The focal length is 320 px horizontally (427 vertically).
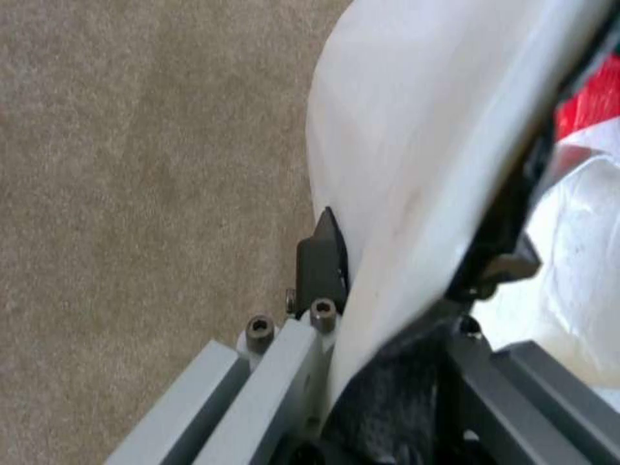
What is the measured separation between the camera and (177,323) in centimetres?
34.5

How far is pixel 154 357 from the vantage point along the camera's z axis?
330 millimetres

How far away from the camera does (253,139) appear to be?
1.353 ft

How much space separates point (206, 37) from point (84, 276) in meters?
0.249

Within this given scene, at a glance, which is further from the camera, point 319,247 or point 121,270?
point 121,270

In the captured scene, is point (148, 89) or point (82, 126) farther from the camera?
point (148, 89)

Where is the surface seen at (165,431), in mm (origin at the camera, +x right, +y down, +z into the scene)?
(-30, 31, 66)

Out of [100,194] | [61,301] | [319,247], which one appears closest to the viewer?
[319,247]

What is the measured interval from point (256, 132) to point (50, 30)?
22.1 centimetres

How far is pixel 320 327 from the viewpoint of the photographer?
98 mm

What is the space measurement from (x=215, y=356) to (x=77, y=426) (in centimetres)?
30.3

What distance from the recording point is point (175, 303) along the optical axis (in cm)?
34.6

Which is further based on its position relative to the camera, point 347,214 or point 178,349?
point 178,349

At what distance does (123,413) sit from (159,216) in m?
0.153

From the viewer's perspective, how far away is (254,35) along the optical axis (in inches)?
16.78

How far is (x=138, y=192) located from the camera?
33.6 centimetres

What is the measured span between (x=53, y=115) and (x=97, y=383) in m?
0.200

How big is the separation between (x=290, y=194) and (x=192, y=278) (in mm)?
153

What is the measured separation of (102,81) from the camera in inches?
12.90

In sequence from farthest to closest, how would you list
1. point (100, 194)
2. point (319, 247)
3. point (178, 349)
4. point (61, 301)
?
point (178, 349), point (100, 194), point (61, 301), point (319, 247)

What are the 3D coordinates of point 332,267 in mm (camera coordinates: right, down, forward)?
(9, 10, 114)

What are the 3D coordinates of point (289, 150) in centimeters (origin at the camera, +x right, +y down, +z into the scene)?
(-2.8, -8.5, 43.9)

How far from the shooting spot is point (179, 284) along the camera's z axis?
0.349m
